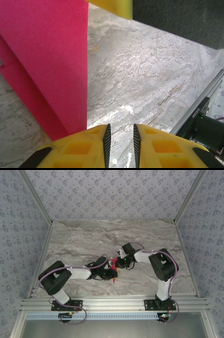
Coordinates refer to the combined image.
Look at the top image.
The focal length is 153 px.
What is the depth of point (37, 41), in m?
0.064
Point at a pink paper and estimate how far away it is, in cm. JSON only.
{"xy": [44, 51], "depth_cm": 6.8}
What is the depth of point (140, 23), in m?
0.116
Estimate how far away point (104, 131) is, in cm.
7.8
